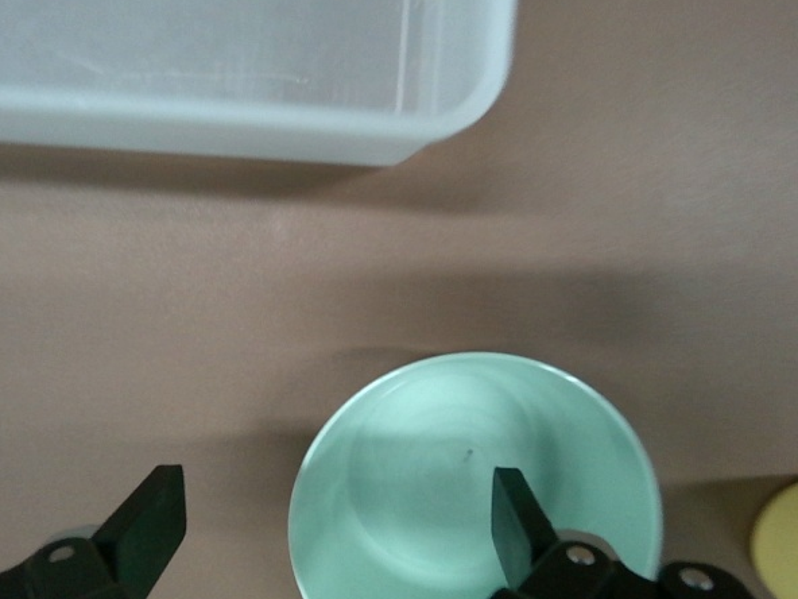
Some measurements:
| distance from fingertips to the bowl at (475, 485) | 7.2 centimetres |
